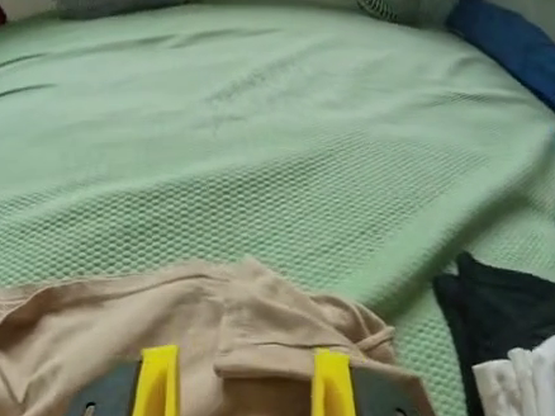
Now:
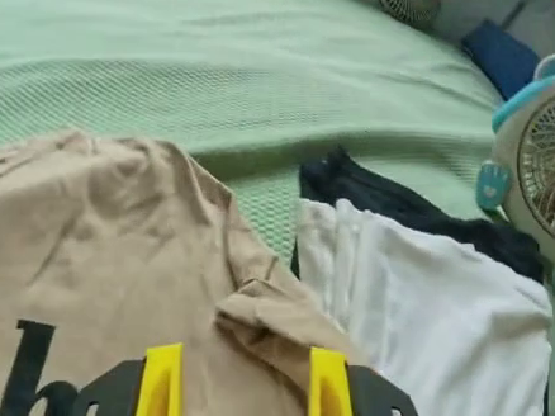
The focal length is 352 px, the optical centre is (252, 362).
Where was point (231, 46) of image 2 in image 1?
[278, 123]
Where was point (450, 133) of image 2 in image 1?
[518, 166]
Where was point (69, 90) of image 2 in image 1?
[138, 240]
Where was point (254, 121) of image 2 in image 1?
[360, 230]
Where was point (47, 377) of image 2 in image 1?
out of view
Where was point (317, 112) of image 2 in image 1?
[406, 192]
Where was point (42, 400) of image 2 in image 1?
out of view
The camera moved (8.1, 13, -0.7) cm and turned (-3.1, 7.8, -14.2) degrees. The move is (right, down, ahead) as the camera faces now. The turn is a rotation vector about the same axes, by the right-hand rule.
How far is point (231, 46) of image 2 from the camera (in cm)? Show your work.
Same point in image 1: (278, 123)
Lens distortion: too large to triangulate
Depth by eye ≈ 36.3 cm
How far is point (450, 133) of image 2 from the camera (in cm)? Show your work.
Same point in image 1: (518, 166)
Lens distortion: too large to triangulate
Depth by eye ≈ 38.9 cm
